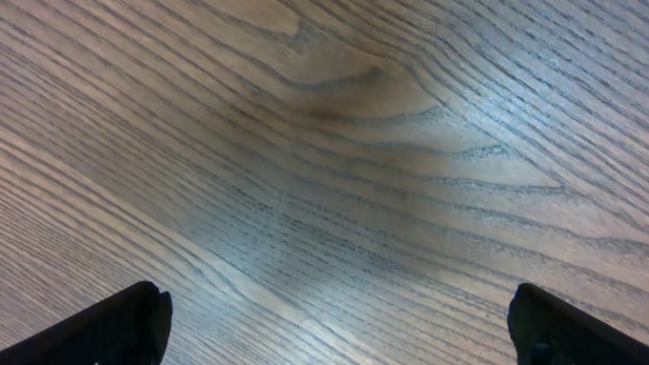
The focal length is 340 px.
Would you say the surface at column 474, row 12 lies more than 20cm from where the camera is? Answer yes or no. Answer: No.
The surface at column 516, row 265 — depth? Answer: 15.6cm.
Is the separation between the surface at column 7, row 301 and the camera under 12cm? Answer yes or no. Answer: No.
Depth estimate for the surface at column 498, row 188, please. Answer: 14.7cm.
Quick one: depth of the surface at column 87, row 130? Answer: 16.7cm.
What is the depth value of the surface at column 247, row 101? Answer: 15.1cm.
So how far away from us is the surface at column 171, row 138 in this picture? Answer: 16.2cm.
